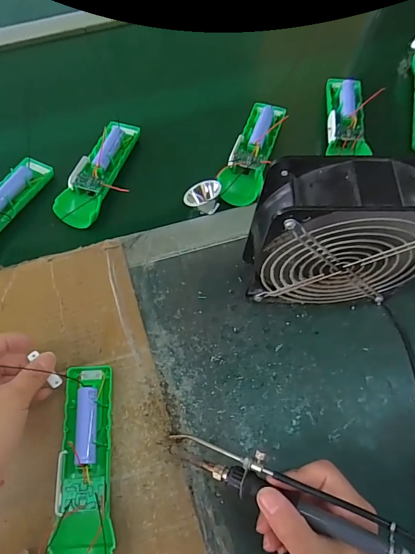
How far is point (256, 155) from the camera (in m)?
0.439
